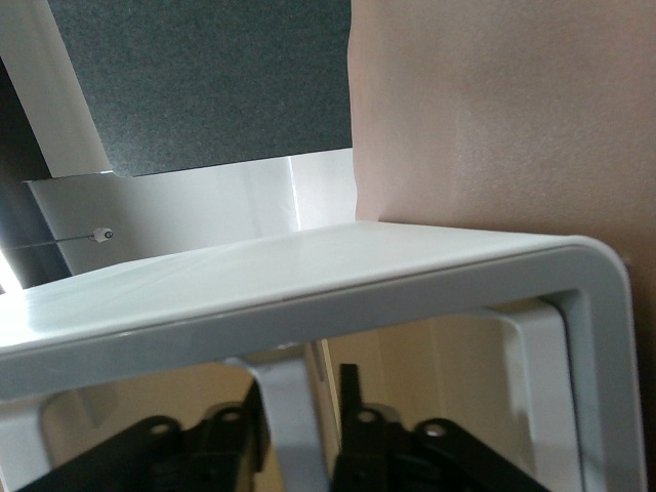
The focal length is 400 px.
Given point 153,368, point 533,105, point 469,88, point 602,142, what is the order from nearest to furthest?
point 153,368 → point 602,142 → point 533,105 → point 469,88

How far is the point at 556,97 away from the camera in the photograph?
0.409 ft

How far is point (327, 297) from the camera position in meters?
0.089

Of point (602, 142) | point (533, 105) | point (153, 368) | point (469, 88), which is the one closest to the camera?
point (153, 368)

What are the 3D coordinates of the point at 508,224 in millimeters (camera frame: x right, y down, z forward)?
(74, -11, 164)

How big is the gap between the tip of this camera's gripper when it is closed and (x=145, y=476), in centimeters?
7.3

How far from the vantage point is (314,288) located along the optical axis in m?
0.089

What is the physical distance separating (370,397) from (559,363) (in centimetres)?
28.6

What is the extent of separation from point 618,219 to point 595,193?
1.1cm

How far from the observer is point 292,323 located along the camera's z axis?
0.290 ft

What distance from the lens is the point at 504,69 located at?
15.1cm

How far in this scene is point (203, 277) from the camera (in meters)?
0.163

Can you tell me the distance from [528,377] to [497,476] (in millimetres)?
28

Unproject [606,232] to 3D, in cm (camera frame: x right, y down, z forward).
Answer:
(7.9, -0.5, 11.3)

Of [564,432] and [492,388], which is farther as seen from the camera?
[492,388]

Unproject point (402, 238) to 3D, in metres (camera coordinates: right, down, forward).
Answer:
(0.032, -0.005, 0.181)

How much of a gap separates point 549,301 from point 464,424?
78 millimetres

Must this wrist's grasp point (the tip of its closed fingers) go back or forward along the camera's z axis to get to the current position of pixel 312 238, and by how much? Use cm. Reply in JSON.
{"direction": "forward", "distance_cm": 12.1}

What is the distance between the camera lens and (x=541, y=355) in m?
0.105

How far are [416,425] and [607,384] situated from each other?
0.051m

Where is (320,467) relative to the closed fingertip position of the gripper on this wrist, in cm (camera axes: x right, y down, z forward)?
(0.7, -0.6, -6.1)

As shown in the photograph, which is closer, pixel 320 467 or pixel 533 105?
pixel 320 467

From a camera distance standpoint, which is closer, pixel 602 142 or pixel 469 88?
pixel 602 142

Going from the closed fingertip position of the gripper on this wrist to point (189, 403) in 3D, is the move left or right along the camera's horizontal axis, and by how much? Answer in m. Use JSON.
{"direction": "left", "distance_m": 0.044}

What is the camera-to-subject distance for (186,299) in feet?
0.347

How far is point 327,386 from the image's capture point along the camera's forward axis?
0.115 meters

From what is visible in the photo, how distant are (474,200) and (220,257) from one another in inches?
5.98
